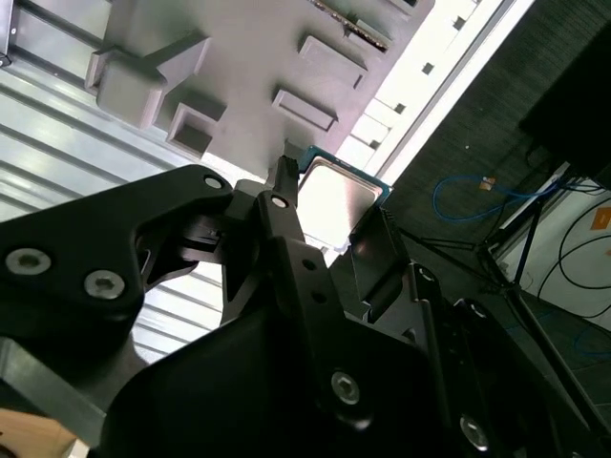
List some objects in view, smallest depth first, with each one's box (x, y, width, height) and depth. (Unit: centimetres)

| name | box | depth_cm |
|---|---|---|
| white panel | [15, 10, 80, 69] | 31.0 |
| white panel | [365, 99, 35, 29] | 34.5 |
| white panel | [351, 114, 39, 30] | 35.4 |
| white panel | [0, 95, 162, 86] | 36.0 |
| white panel | [337, 135, 38, 34] | 36.6 |
| white panel | [0, 135, 114, 61] | 36.7 |
| white panel | [0, 160, 70, 44] | 39.4 |
| white panel | [0, 176, 52, 34] | 40.0 |
| white panel | [194, 262, 28, 21] | 44.9 |
| white panel | [163, 276, 59, 35] | 47.0 |
| white panel | [145, 286, 76, 43] | 47.3 |
| white panel | [137, 308, 71, 34] | 49.4 |
| white panel | [132, 324, 53, 29] | 51.5 |
| blue cable | [432, 176, 125, 46] | 129.8 |

